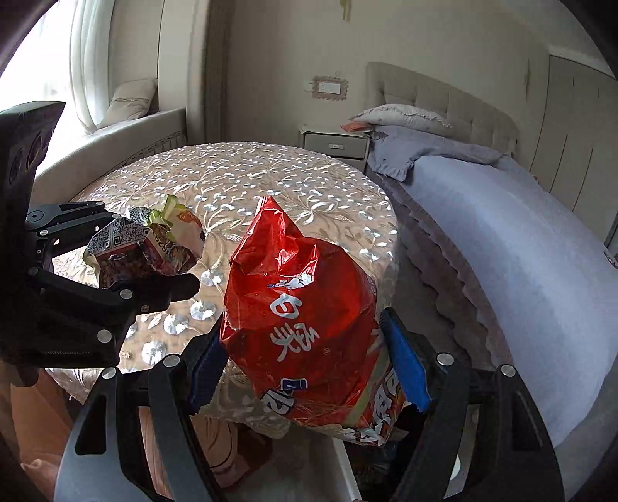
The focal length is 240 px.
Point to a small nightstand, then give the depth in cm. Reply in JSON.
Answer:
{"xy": [335, 143], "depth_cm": 143.1}

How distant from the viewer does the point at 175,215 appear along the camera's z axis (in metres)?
0.107

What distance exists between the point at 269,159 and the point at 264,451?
71.5 centimetres

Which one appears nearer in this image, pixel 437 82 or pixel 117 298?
pixel 117 298

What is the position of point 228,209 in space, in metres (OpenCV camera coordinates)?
(-0.114, -0.064, 0.324)

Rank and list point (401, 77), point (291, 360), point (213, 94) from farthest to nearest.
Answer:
1. point (401, 77)
2. point (213, 94)
3. point (291, 360)

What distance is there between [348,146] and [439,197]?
83.7 centimetres

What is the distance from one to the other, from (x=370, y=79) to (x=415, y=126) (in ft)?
1.710

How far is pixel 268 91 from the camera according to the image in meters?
1.425

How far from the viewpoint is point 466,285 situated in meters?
0.652

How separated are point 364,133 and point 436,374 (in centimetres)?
169.0

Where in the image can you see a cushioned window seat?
[131, 128]

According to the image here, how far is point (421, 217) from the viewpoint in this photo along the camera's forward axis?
939mm

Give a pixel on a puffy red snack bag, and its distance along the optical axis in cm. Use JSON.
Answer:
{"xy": [301, 309], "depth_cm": 7.2}

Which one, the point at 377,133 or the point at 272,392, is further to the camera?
the point at 377,133

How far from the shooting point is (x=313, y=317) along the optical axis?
0.073 metres

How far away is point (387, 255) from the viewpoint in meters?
0.268

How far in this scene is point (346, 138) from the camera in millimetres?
1415

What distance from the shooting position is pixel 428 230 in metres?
0.886

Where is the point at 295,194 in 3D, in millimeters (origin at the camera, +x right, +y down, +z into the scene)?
(-20, -95, 373)
